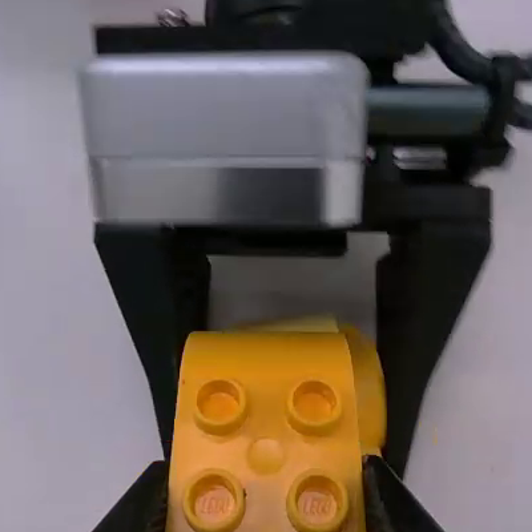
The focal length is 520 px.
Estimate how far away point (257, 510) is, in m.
0.082
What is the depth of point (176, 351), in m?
0.144
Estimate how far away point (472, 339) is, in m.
0.193
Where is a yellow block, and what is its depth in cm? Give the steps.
Position in the image: (266, 523)
Opposite edges: (170, 470), (359, 470)
Size in the image = 359 - 170 = 189 px
Actual size ≈ 3.1 cm
Depth = focal length · actual size / size in the image = 520 · 3.1 / 189 = 8.5 cm
